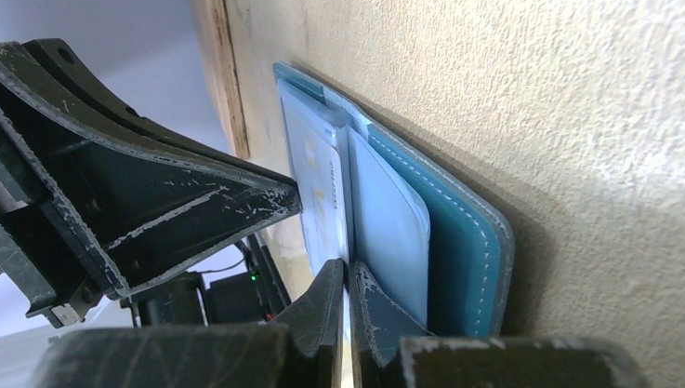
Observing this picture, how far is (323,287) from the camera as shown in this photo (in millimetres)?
107

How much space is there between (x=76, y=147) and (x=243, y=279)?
13.67 inches

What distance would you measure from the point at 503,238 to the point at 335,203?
7.5 centimetres

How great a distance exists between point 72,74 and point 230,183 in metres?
0.07

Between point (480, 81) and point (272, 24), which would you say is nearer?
point (480, 81)

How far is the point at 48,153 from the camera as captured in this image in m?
0.15

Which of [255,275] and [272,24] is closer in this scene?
[272,24]

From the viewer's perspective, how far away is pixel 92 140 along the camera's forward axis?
0.15 m

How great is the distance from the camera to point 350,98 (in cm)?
13.8

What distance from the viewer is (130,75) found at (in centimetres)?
59.3

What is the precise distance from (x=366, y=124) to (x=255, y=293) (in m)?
0.40

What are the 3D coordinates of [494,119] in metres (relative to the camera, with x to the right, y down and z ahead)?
(0.029, -0.014, 0.076)

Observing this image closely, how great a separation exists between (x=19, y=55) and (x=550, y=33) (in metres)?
0.17

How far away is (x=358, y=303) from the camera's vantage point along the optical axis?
0.319 ft

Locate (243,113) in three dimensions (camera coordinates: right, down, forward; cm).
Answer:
(-9.6, -7.7, 39.4)

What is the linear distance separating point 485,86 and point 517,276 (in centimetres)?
3.8

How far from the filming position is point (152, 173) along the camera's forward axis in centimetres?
16.4

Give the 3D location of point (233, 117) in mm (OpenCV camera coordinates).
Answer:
(-104, -73, 391)

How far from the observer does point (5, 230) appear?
0.454ft

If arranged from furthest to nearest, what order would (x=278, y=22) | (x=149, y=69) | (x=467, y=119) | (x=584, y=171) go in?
(x=149, y=69), (x=278, y=22), (x=467, y=119), (x=584, y=171)

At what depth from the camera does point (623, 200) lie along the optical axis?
0.06m

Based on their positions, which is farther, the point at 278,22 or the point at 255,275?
the point at 255,275

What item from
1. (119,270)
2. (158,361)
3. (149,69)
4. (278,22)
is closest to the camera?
(158,361)
